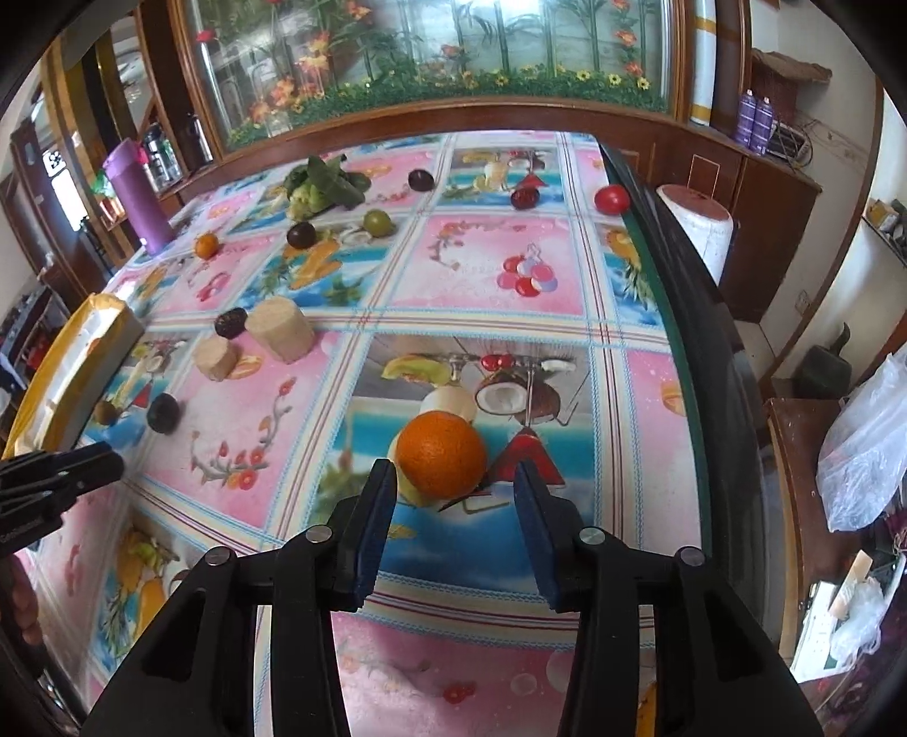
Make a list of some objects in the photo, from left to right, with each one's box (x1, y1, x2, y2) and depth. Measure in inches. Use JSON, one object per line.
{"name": "dark purple fruit", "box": [146, 393, 180, 435], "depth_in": 6.6}
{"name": "beige cylindrical block", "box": [193, 335, 239, 382], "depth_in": 7.6}
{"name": "orange fruit", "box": [194, 232, 220, 260], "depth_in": 12.3}
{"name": "dark purple fruit", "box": [214, 307, 247, 340], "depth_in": 8.3}
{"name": "beige cylindrical block", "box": [245, 297, 315, 363], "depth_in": 6.9}
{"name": "dark purple fruit", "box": [286, 221, 318, 249], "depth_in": 10.9}
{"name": "green lime", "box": [363, 209, 395, 238], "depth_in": 10.5}
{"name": "orange fruit", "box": [396, 410, 487, 499], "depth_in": 4.6}
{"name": "dark purple fruit", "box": [408, 169, 435, 192], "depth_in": 12.5}
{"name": "dark purple fruit", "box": [510, 187, 540, 210], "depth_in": 10.8}
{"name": "red tomato", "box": [594, 185, 630, 216], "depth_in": 10.0}

